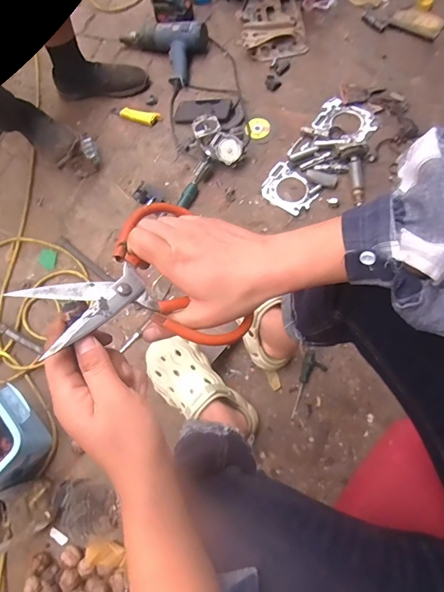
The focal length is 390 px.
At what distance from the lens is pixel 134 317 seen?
35.65 inches

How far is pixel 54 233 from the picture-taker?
37.94 inches

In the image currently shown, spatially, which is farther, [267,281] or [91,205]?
[91,205]

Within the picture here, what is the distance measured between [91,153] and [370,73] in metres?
0.70

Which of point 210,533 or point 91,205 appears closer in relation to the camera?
point 210,533

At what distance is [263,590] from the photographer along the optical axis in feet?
1.02

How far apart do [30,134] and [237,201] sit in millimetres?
518

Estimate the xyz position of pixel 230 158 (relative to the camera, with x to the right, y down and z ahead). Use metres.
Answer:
(0.020, -0.322, 0.914)

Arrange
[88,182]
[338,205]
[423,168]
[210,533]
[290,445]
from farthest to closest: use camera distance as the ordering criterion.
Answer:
[88,182], [338,205], [290,445], [210,533], [423,168]

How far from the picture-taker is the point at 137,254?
1.085ft

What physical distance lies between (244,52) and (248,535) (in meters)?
1.07

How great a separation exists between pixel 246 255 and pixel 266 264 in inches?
0.74

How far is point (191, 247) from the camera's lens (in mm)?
327

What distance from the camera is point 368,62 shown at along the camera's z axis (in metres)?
0.94

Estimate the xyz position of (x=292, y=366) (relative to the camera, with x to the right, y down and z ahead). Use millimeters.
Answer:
(150, 150, 835)

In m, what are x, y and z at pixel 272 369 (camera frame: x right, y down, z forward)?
(0.104, 0.150, 0.798)

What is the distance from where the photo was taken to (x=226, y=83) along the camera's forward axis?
1003 mm

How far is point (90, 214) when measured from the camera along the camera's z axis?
3.207ft

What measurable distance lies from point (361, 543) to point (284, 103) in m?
0.94

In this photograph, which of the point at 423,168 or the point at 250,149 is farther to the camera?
the point at 250,149

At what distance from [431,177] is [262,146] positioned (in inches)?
29.49

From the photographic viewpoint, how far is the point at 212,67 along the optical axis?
3.394 ft

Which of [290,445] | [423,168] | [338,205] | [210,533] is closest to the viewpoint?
[423,168]
